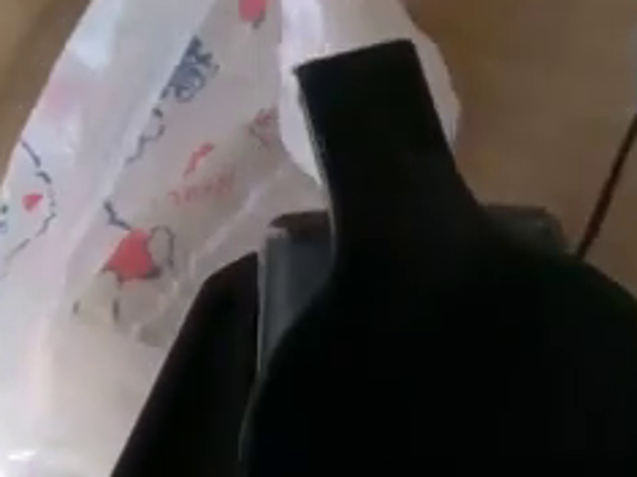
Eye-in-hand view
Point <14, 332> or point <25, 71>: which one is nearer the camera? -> Point <14, 332>
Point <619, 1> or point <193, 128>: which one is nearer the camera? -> Point <619, 1>
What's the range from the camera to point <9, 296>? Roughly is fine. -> 48cm
